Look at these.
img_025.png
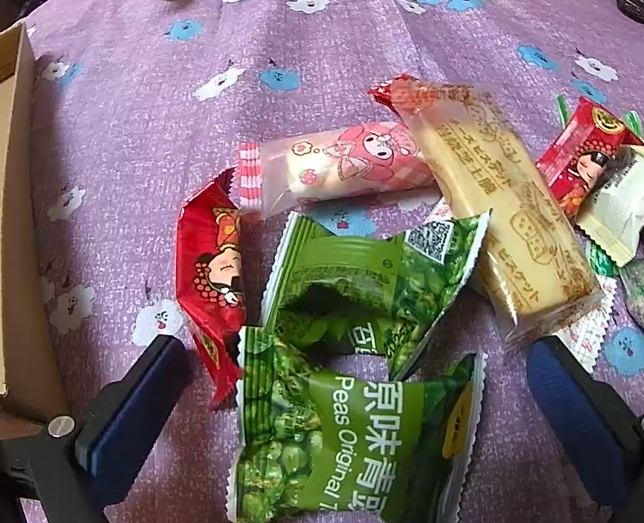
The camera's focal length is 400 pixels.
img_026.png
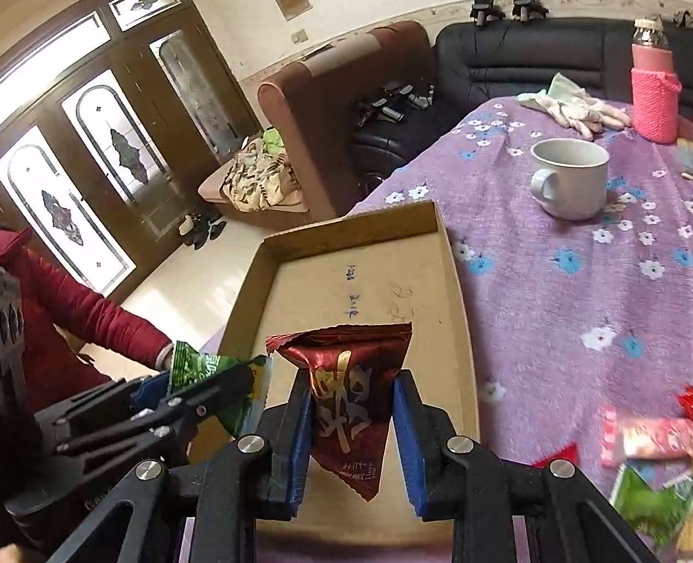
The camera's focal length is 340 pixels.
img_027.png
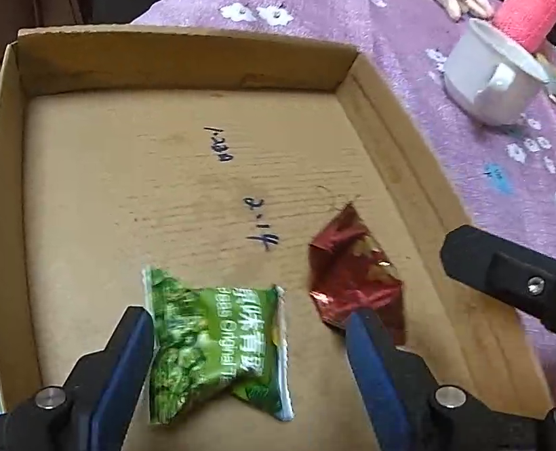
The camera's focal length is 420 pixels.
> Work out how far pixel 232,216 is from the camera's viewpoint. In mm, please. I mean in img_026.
2573 mm
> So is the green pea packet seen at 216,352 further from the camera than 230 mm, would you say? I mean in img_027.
no
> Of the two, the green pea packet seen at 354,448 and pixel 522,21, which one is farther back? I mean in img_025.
pixel 522,21
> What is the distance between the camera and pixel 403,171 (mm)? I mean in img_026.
475 mm
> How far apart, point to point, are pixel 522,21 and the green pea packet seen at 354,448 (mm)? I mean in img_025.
267 mm
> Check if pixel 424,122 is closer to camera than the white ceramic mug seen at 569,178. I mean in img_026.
no
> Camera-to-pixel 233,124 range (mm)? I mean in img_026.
2954 mm
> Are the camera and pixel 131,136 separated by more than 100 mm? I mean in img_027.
yes
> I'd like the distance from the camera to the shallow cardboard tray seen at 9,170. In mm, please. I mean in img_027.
142 mm
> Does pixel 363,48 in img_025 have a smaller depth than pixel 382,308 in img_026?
yes
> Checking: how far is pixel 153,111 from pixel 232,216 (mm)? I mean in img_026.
1255 mm
